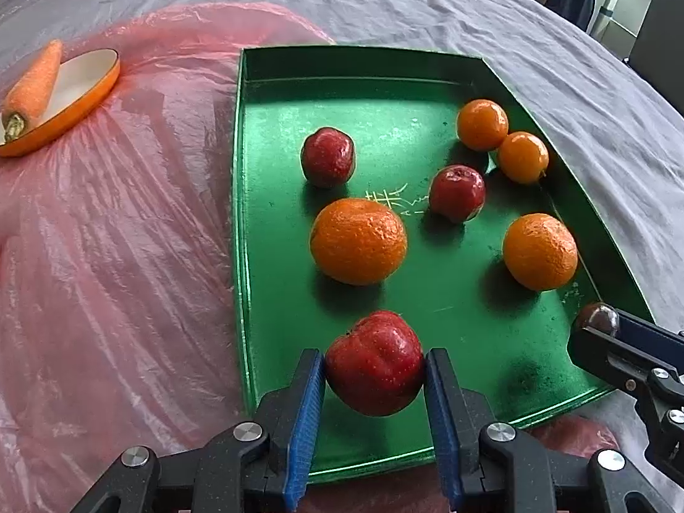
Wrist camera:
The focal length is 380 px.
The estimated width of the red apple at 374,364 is 31 mm.
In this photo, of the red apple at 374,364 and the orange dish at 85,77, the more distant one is the orange dish.
